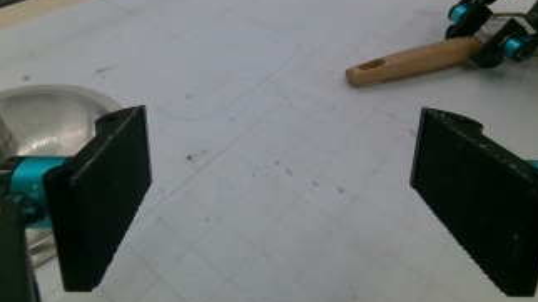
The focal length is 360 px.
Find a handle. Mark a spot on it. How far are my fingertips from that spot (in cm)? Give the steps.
Where the fingertips would meet: pixel (276, 134), depth ≈ 11.4 cm
Handle: pixel (423, 59), depth ≈ 28.3 cm
Forward = object depth − fingertip depth = 28.3 − 11.4 = 16.9 cm
Right of the fingertips ≈ 12.9 cm
Down from the fingertips ≈ -4.8 cm
Total distance = √(forward² + right² + down²) = √(16.9² + 12.9² + (-4.8)²) = 21.8 cm
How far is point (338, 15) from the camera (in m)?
0.370
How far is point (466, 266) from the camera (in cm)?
17.1
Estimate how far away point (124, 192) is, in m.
0.088
